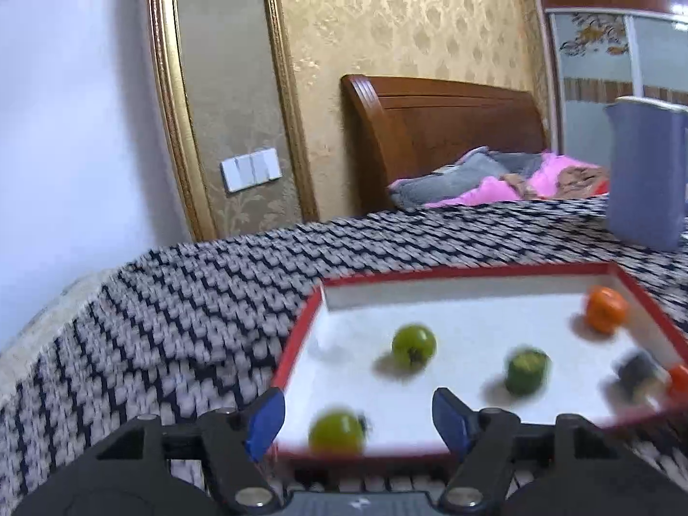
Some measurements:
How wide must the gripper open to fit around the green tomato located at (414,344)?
Best guess: 3.3 cm.
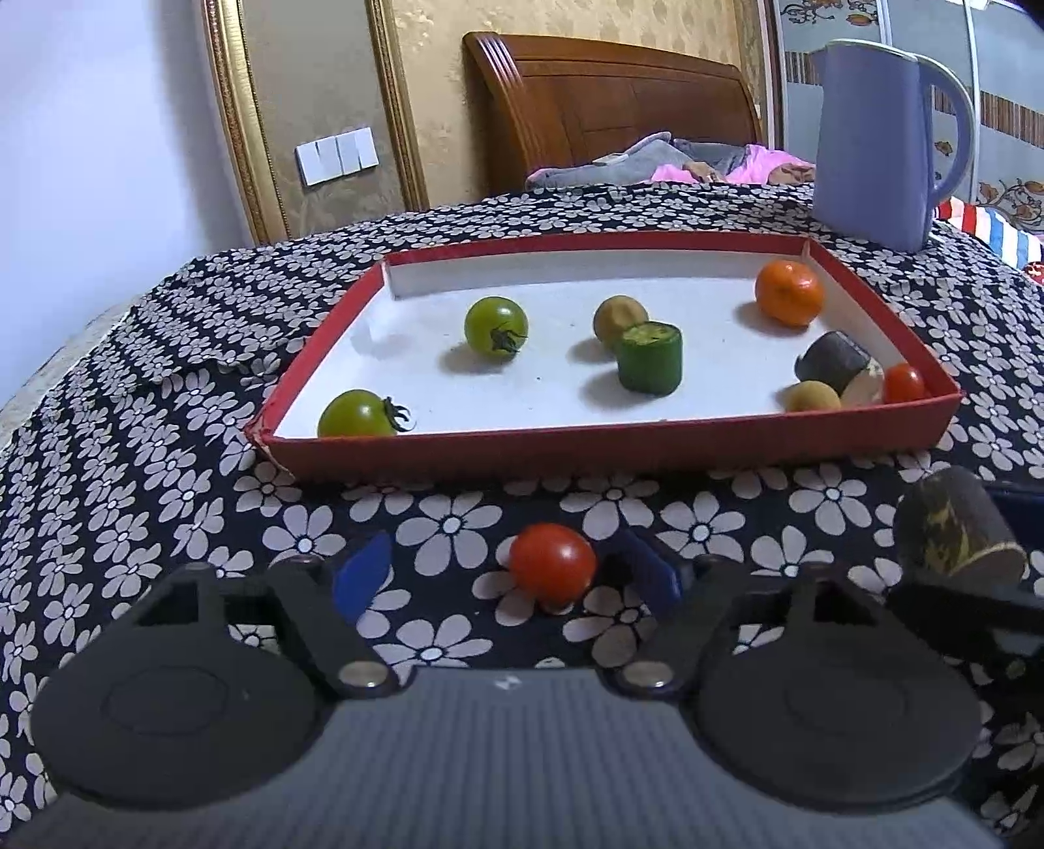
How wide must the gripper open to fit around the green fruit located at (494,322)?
Best guess: 3.3 cm.
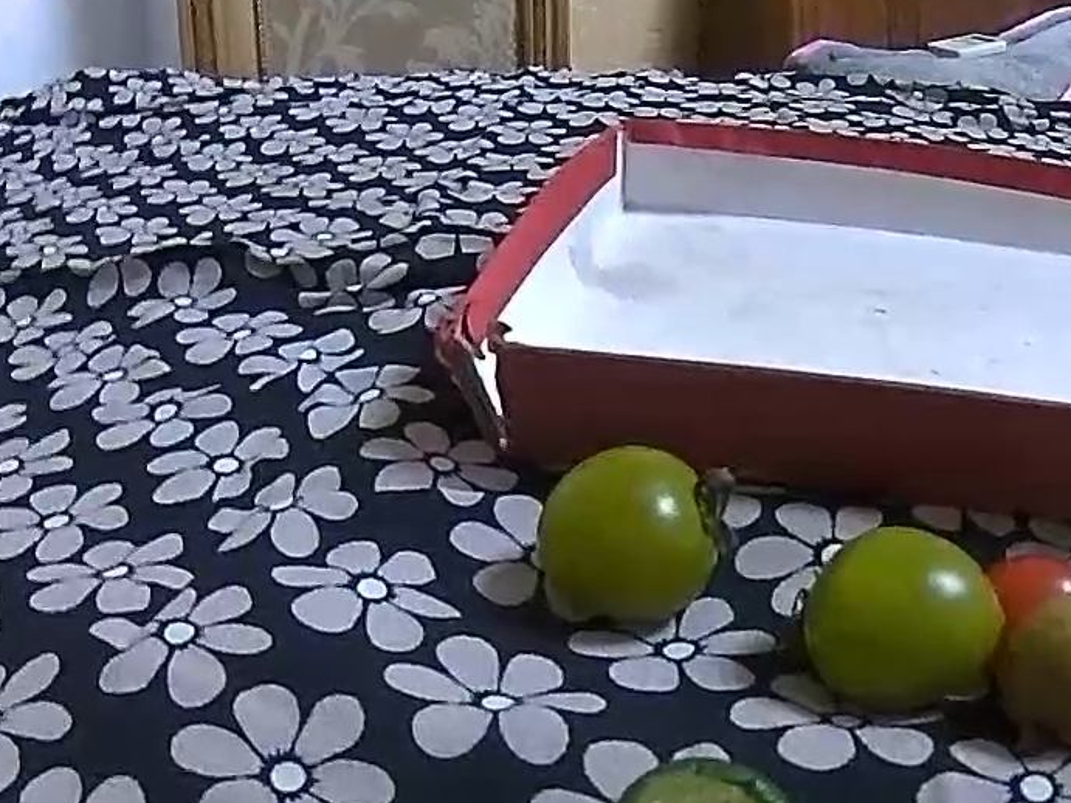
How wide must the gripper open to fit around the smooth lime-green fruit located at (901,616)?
Best guess: 3.5 cm.
